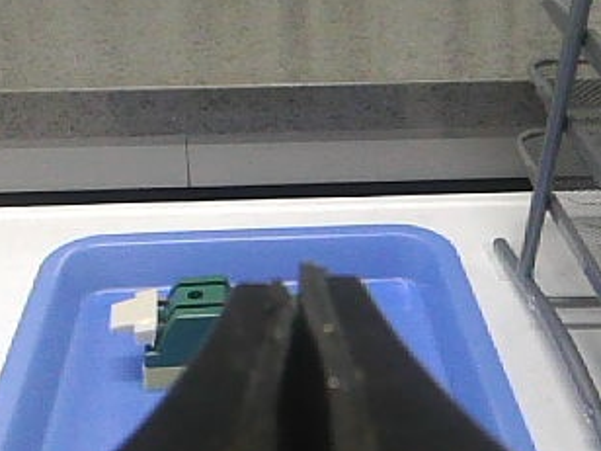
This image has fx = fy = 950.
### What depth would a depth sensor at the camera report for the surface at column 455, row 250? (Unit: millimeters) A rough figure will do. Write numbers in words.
six hundred twelve millimetres

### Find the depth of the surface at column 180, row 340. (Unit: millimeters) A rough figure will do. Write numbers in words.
five hundred twenty-nine millimetres

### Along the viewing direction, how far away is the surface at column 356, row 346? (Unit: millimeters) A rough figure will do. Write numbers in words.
one hundred one millimetres

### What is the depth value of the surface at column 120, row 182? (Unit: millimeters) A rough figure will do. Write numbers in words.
seven hundred thirty-seven millimetres

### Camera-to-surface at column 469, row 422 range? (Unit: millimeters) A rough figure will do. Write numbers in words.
eighty-six millimetres

